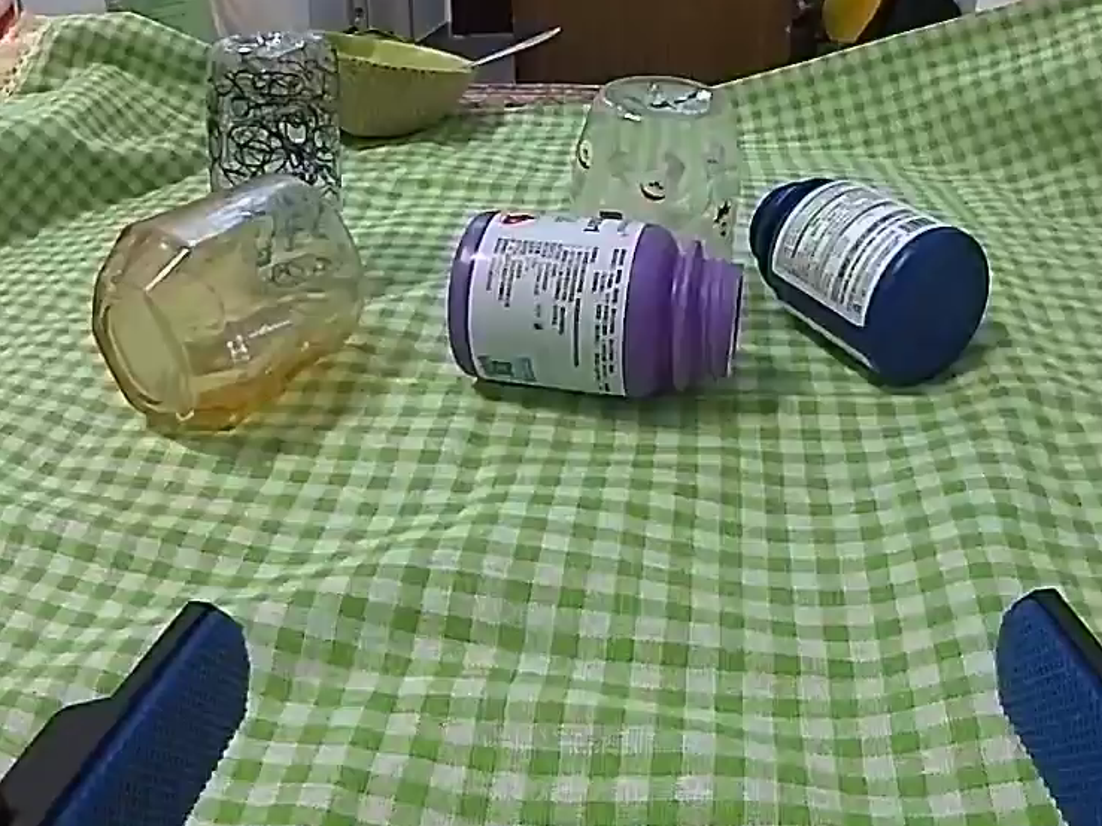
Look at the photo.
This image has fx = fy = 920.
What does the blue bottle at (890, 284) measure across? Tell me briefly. Just about 61 mm.
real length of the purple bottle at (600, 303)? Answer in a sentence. That's around 101 mm.
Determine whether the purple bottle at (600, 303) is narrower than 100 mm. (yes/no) yes
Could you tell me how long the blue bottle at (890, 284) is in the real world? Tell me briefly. Probably 104 mm.
